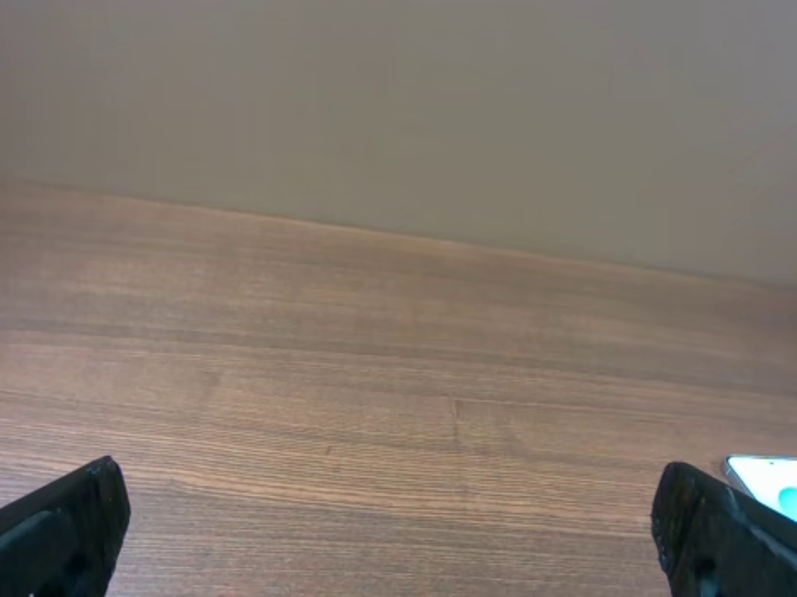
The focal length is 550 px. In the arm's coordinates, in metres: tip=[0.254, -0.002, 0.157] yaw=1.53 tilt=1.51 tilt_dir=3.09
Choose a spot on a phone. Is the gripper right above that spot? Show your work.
Phone: at (789, 485)
Going straight down, the gripper lands: below the picture
Gap right in the picture ≈ 0.282 m
Gap up in the picture ≈ 0.180 m
Picture right, in the arm's axes = (cos(yaw), sin(yaw)) = (cos(1.53), sin(1.53)) = (0.041, 0.999)
Picture up, in the arm's axes = (-sin(yaw), cos(yaw)) = (-0.999, 0.041)
Move = gap right * picture right + gap up * picture up = 0.282 * (0.041, 0.999) + 0.180 * (-0.999, 0.041) = (-0.168, 0.289) m
Target = tip + move = (0.254, -0.002) + (-0.168, 0.289) = (0.086, 0.287) m
Distance to move = sqrt((-0.168)^2 + 0.289^2) = 0.334 m
Lined up (within 0.02 m)? 0.334 >= 0.02, so no
